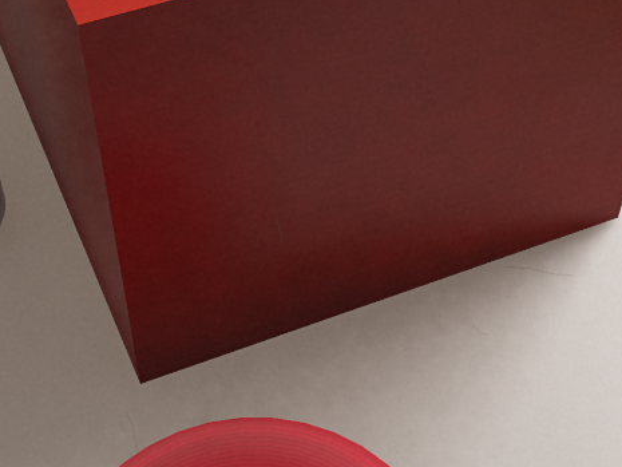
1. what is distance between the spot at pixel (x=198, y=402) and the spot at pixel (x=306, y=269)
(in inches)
3.1 in
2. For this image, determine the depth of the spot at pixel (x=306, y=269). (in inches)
23.4 in
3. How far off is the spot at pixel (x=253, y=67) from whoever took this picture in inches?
19.1 in
